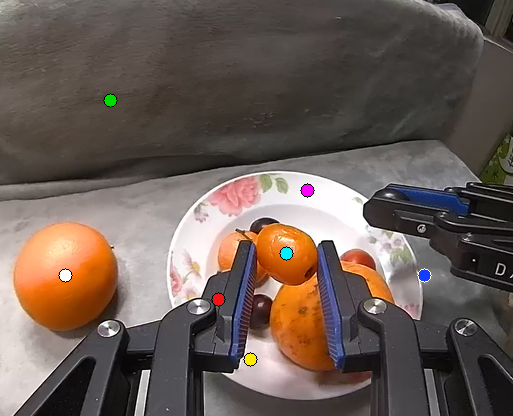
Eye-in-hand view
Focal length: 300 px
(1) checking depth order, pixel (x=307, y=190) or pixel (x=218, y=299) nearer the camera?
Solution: pixel (x=218, y=299)
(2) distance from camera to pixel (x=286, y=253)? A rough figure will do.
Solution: around 11 centimetres
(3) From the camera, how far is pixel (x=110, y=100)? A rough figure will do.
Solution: around 20 centimetres
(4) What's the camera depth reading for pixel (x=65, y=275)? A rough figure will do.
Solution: around 14 centimetres
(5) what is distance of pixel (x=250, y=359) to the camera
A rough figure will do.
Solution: around 16 centimetres
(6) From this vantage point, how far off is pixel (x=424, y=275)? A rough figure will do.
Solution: around 23 centimetres
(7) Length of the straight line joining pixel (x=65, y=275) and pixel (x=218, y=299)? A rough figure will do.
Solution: around 11 centimetres
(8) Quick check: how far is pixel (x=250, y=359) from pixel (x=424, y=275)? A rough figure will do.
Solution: around 17 centimetres
